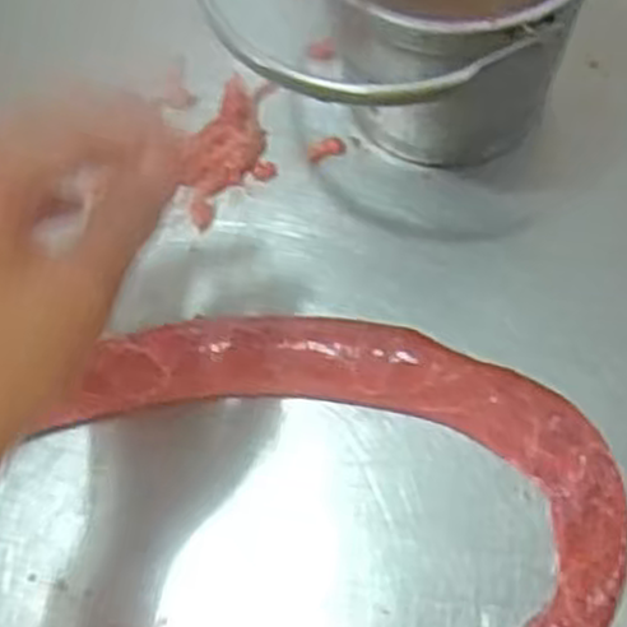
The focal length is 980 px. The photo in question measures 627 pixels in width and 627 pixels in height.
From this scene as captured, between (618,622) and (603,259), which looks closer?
(618,622)

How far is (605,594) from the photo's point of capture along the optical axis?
1.326 ft

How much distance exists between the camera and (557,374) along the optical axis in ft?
1.52

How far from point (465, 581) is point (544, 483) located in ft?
0.18

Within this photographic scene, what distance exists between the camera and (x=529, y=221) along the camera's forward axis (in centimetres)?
48.2

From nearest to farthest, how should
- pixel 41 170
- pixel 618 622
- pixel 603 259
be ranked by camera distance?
pixel 41 170, pixel 618 622, pixel 603 259

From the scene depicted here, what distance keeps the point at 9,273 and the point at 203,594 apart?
0.19m

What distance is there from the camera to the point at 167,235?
1.596 feet

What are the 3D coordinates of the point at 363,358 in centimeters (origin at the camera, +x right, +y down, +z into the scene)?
(2.3, 2.0, 43.8)

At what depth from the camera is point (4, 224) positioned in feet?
0.99

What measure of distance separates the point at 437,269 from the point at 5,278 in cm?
24.0

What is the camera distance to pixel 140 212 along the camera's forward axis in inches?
13.04

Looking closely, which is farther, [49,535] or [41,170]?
[49,535]

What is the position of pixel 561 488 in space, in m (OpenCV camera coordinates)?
(0.109, 0.077, 0.426)

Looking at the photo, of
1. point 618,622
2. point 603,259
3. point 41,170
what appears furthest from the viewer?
point 603,259

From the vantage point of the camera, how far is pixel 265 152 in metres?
0.50

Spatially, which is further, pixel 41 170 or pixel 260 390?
pixel 260 390

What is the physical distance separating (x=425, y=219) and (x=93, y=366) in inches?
6.90

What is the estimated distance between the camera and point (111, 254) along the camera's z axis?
32.0 cm

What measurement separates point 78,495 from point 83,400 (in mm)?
43

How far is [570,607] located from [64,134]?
10.68 inches

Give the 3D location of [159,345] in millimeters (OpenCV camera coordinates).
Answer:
(-70, 15, 451)

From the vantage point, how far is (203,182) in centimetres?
49.4
